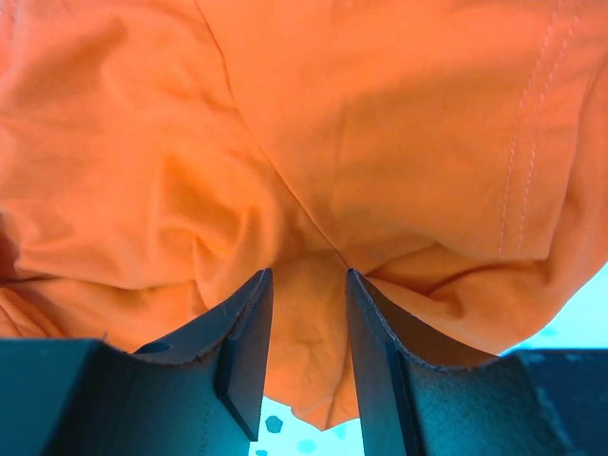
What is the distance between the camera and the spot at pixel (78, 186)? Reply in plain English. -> The picture puts the spot at pixel (78, 186) at a depth of 0.216 m.
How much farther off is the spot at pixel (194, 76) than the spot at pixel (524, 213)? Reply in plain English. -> Relative to the spot at pixel (524, 213), the spot at pixel (194, 76) is further back by 0.028 m.
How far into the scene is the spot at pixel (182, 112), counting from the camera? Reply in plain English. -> The spot at pixel (182, 112) has a depth from the camera of 0.166 m.
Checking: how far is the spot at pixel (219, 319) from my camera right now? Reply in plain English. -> The estimated depth of the spot at pixel (219, 319) from the camera is 0.093 m.
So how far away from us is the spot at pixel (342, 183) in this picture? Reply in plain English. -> The spot at pixel (342, 183) lies at roughly 0.149 m from the camera.
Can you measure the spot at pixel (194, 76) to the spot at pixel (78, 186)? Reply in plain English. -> The spot at pixel (78, 186) lies at a distance from the spot at pixel (194, 76) of about 0.109 m.
